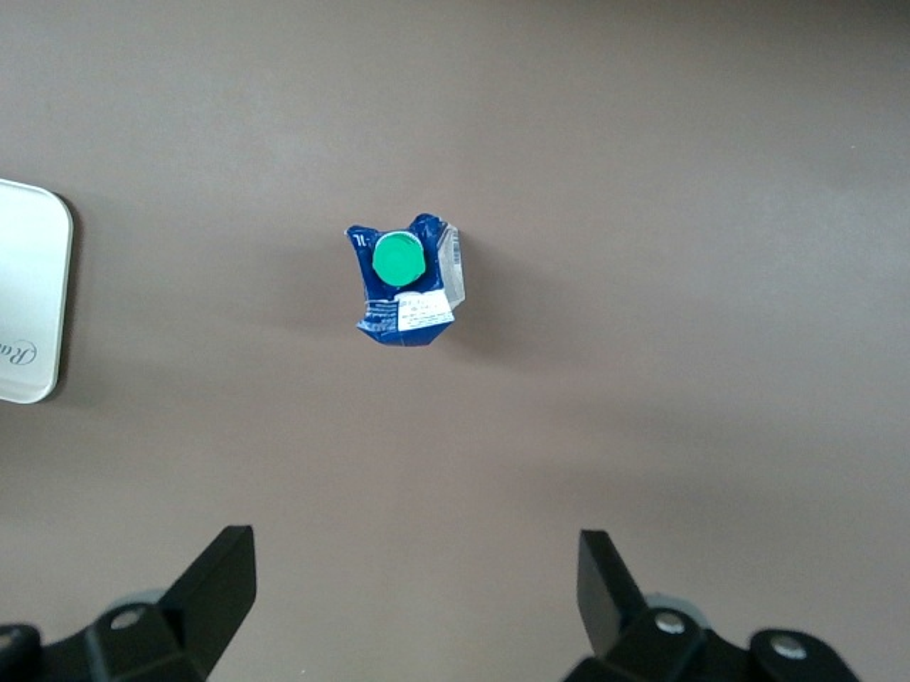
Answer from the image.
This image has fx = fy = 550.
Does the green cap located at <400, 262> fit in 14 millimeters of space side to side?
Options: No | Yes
No
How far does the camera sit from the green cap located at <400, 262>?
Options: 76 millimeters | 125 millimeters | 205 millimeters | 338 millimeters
338 millimeters
